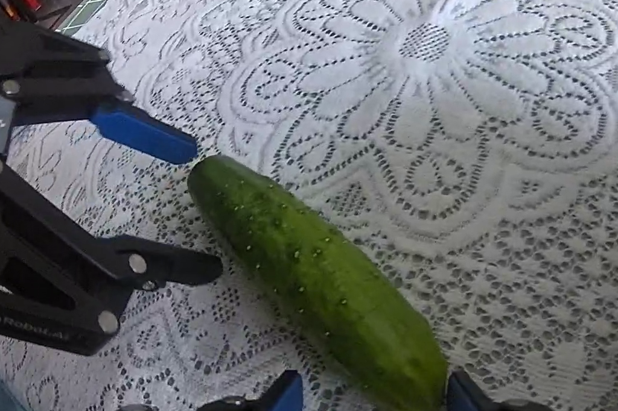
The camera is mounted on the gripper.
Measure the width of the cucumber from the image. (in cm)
Somewhere near 3.2 centimeters.
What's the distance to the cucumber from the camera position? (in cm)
It's 14.2 centimeters away.
